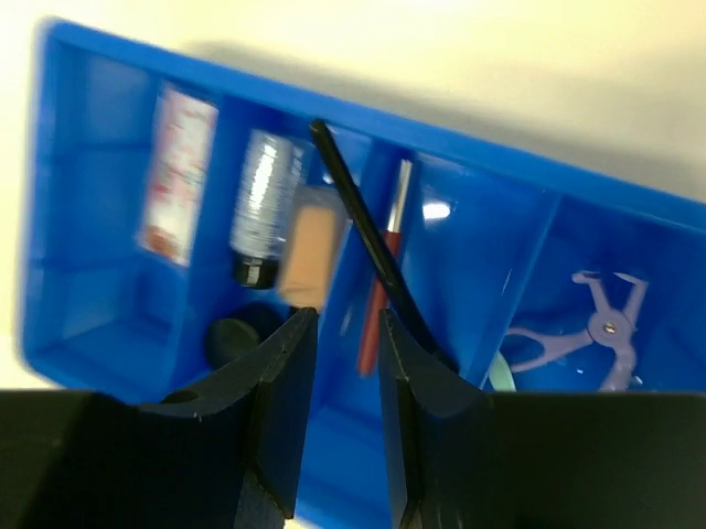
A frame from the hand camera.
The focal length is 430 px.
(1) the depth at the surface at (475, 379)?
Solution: 0.217 m
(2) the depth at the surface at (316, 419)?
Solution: 0.273 m
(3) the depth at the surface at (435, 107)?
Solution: 0.238 m
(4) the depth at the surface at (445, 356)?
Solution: 0.252 m
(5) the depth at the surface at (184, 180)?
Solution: 0.273 m
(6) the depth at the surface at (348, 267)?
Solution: 0.224 m
